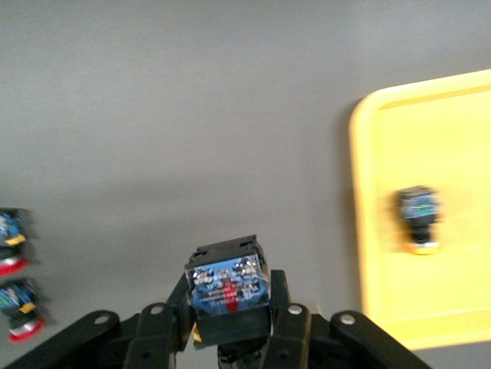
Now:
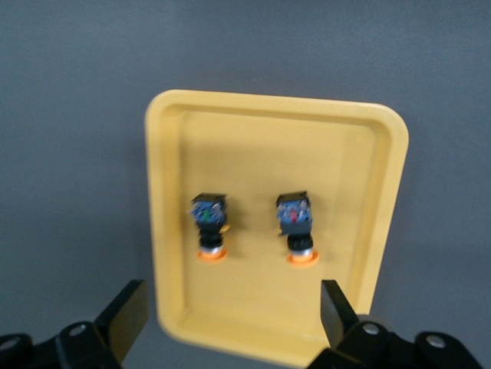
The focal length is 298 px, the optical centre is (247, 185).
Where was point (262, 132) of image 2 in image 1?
[456, 111]
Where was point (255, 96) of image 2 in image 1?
[470, 74]
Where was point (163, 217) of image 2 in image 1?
[373, 225]
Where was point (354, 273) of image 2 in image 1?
out of view
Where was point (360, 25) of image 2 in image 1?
out of view
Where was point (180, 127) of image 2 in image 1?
[370, 128]
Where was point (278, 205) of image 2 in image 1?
out of view
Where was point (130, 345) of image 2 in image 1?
on the gripper
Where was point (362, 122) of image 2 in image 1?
out of view
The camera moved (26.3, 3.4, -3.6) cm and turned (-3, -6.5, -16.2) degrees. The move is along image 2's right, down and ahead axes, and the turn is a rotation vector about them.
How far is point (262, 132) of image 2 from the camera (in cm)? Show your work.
Same point in image 1: (456, 111)
Lens distortion: small
Without the rotation = (456, 111) rotated by (3, 6.5, 16.2) degrees = (530, 160)
Parallax in x = 530 - 262 = 268 px
Pixels from centre = 530 - 247 = 283 px
Depth = (focal length × move right - pixels from centre × move ahead) / parallax = (298 × 26.3 - 283 × (-3.6)) / 268 = (7837.4 - (-1018.8)) / 268 = 8856.2 / 268 = 33.0 cm
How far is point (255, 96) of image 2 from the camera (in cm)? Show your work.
Same point in image 1: (470, 74)
Lens distortion: small
Without the rotation = (470, 74) rotated by (3, 6.5, 16.2) degrees = (561, 124)
Parallax in x = 561 - 255 = 306 px
Pixels from centre = 561 - 247 = 314 px
Depth = (focal length × move right - pixels from centre × move ahead) / parallax = (298 × 26.3 - 314 × (-3.6)) / 306 = (7837.4 - (-1130.4)) / 306 = 8967.8 / 306 = 29.3 cm
